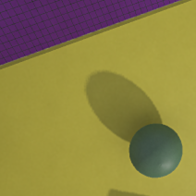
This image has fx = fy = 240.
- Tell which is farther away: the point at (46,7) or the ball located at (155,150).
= point at (46,7)
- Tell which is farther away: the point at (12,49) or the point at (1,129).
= point at (12,49)
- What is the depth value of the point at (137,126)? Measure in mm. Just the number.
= 191
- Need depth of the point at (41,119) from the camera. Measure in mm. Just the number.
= 196
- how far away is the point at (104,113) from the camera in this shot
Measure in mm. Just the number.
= 190
